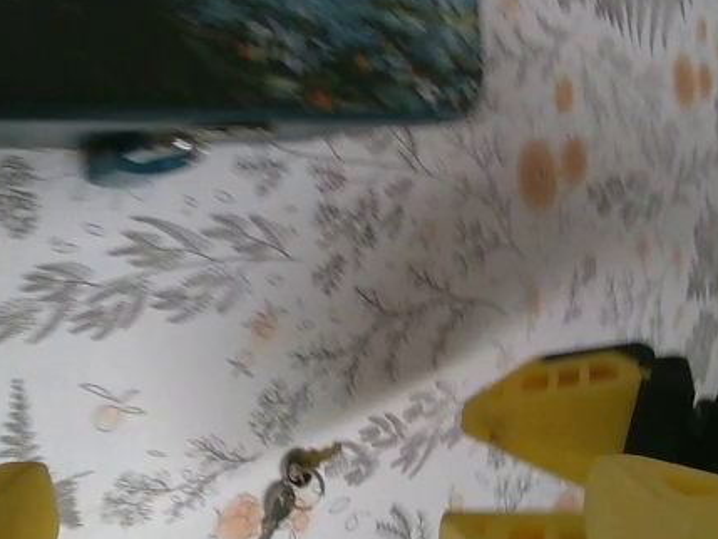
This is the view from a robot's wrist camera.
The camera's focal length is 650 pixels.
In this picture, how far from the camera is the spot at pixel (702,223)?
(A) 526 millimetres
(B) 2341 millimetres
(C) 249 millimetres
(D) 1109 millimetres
(A) 526 millimetres
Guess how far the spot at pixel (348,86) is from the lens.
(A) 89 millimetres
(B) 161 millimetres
(B) 161 millimetres
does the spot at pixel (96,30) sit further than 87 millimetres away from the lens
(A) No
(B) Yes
(B) Yes
